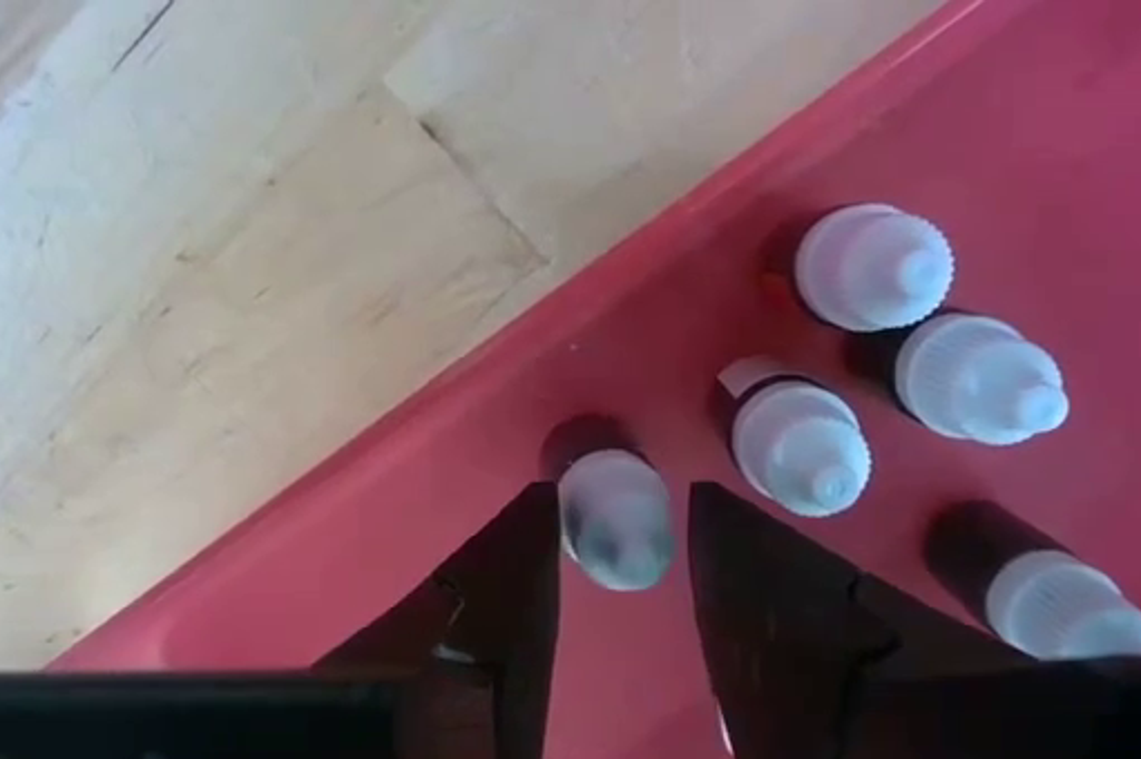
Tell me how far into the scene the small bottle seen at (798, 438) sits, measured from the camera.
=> 3.8 inches
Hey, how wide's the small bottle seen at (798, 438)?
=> 0.9 inches
